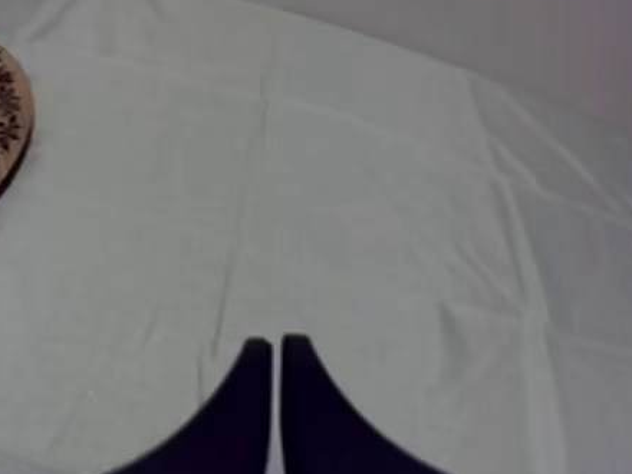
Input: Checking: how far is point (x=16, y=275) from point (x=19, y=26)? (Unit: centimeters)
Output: Best guess: 30.6cm.
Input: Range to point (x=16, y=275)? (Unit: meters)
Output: Its depth is about 0.291m.
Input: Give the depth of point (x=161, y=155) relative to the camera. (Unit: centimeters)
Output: The depth is 39.0cm.
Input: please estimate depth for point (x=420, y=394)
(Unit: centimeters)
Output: The depth is 30.9cm.
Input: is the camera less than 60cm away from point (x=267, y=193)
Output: Yes.
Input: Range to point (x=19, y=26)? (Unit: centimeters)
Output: 46.0cm.
